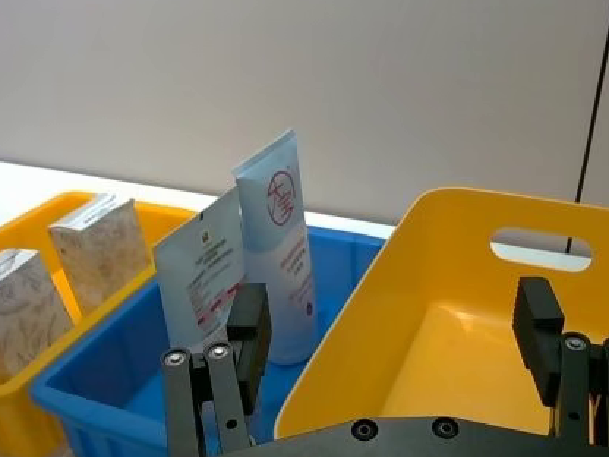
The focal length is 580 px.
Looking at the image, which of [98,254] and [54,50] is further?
[54,50]

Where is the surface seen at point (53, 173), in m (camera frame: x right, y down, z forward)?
(-0.340, -0.075, 0.826)

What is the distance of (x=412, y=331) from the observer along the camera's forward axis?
18.75 inches

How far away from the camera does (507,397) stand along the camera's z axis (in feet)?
1.38

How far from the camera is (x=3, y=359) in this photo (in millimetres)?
405

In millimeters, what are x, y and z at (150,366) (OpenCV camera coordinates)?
(-118, 108, 461)

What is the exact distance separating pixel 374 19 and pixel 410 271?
25.2 centimetres

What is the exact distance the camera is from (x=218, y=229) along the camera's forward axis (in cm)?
34.7

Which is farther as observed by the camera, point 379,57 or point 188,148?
point 188,148

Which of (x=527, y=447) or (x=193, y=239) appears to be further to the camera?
(x=193, y=239)

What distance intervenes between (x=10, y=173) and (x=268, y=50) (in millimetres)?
436

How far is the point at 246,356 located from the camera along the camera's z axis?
0.16m

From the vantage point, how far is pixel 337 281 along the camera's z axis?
0.52 m

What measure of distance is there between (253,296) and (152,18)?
1.827 feet

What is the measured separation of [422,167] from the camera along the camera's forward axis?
606 mm

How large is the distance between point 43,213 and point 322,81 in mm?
303

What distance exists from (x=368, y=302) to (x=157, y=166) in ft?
1.58

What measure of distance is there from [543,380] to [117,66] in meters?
0.67

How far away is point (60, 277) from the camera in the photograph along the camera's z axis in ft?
1.94

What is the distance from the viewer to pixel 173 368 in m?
0.16

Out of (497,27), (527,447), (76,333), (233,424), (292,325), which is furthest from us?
(497,27)

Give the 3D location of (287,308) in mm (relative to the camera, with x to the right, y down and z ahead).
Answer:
(-11, 59, 430)

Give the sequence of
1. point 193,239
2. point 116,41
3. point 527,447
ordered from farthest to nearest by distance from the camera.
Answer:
1. point 116,41
2. point 193,239
3. point 527,447
